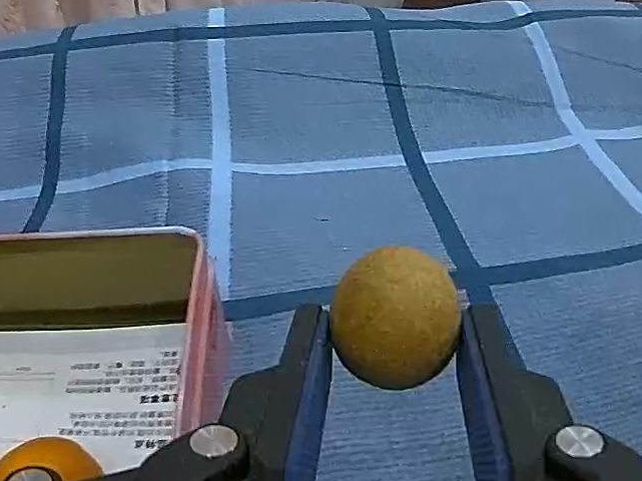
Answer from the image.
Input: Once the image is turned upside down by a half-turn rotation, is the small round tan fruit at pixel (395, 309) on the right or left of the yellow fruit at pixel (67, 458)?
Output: left
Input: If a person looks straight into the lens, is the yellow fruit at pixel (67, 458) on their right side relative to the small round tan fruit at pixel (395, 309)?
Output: yes
